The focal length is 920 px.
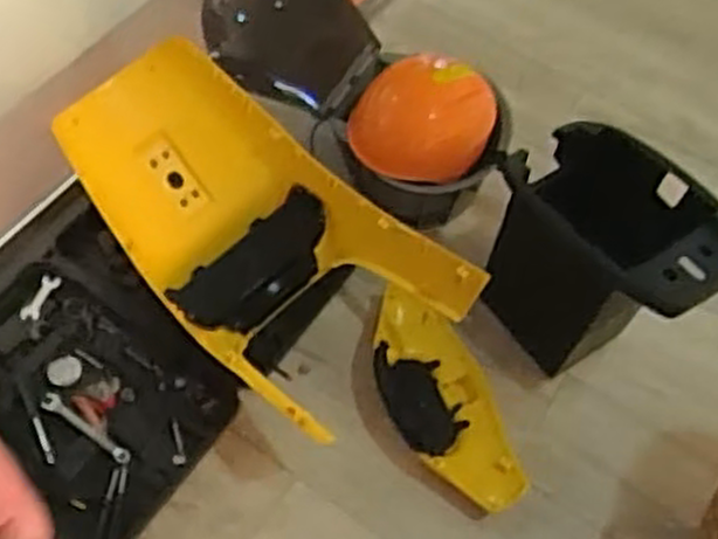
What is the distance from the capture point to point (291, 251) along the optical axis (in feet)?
4.721

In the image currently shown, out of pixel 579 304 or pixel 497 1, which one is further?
pixel 497 1

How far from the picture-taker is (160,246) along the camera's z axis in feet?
4.787

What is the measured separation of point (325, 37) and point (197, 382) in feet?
2.039

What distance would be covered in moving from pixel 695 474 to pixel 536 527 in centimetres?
25.8

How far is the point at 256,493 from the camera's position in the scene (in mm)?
1323

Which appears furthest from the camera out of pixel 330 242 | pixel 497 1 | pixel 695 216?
pixel 497 1

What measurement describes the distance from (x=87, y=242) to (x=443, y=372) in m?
0.607

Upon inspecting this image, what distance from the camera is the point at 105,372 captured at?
54.36 inches

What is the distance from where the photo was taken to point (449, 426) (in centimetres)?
138.2

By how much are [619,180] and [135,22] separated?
3.649 feet

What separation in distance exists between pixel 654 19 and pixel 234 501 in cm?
126.6

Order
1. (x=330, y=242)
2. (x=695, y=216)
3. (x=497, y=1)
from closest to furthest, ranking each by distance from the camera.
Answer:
(x=695, y=216) → (x=330, y=242) → (x=497, y=1)

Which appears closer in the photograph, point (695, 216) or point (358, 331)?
point (695, 216)

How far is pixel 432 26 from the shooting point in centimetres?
187.3

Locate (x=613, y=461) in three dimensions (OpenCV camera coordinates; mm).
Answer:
(378, 285, 1399)

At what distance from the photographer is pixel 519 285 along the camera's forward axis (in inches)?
53.93

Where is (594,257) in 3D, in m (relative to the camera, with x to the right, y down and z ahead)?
(0.308, -0.016, 1.222)

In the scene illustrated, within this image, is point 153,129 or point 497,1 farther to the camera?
point 497,1

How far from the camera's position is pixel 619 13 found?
1.882 m

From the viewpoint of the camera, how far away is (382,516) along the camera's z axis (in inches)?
52.07

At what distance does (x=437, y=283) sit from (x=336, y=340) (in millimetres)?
238

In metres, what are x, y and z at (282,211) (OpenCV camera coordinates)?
(-0.120, -0.092, 1.435)
